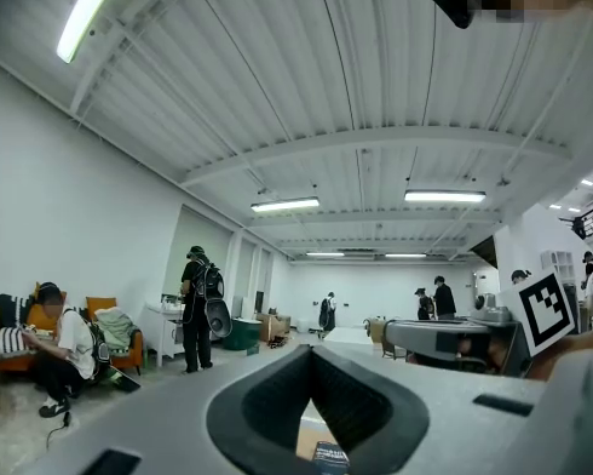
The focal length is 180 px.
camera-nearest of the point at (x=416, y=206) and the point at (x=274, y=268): the point at (x=416, y=206)
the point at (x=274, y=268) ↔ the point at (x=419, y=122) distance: 4.73m
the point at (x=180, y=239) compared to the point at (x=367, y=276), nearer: the point at (x=180, y=239)
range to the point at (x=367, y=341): 2.33m
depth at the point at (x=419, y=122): 1.48m
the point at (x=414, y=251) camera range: 4.29m
